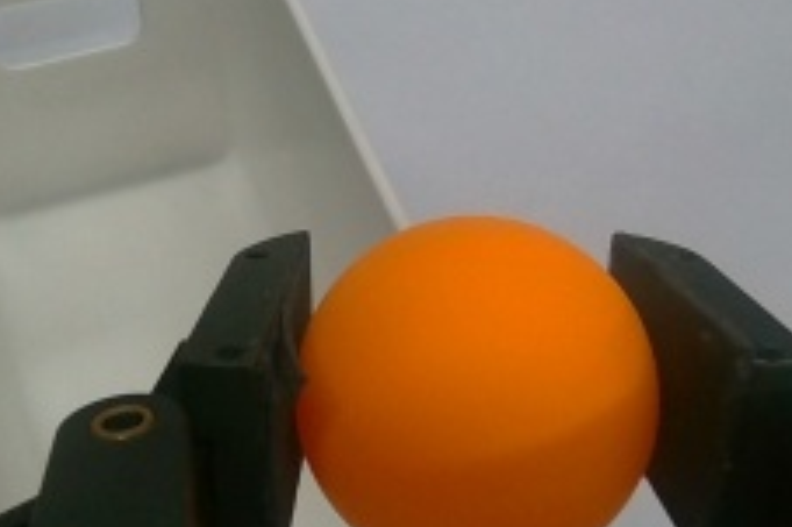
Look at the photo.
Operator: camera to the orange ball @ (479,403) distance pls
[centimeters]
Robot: roughly 8.1 cm
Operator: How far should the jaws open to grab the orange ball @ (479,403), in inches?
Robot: roughly 1.6 in
